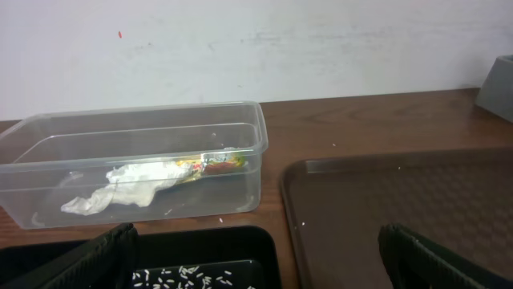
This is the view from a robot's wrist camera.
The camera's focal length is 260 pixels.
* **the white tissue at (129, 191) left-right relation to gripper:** Left.
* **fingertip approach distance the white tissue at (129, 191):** 0.160 m.
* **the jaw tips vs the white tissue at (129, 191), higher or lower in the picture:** Lower.
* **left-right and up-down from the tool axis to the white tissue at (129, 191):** Left 0.140 m; down 0.098 m.
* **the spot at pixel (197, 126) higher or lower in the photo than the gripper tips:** Higher.
